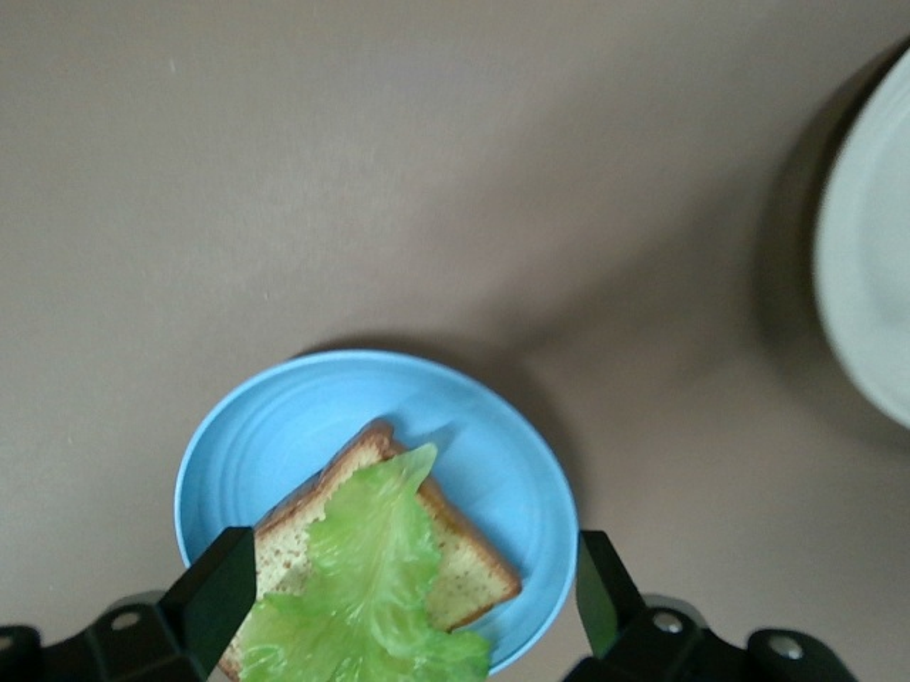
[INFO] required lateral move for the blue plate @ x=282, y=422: left
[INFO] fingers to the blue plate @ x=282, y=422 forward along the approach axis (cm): 10.6
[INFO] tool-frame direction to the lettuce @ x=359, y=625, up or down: down
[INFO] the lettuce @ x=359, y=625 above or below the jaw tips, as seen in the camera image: below
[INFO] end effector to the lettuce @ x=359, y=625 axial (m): 0.078
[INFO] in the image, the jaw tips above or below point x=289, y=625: above
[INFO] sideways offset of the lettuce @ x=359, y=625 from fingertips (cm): left: 3.4
